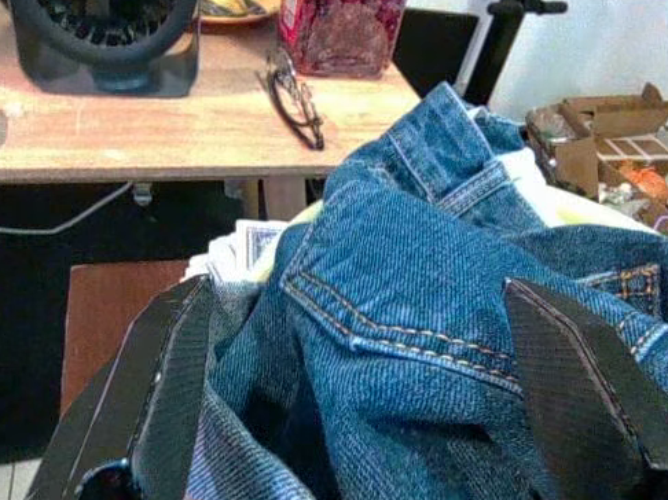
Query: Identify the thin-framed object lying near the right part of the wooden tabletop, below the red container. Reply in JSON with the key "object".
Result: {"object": "eyeglasses"}
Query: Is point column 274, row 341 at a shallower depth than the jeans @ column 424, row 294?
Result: Nope
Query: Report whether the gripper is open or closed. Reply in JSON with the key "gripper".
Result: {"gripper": "open"}
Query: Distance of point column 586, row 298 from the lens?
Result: 12.8 centimeters
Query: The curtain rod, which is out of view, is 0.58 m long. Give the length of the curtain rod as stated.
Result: 0.58 m
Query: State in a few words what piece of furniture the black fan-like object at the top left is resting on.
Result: On the wooden table
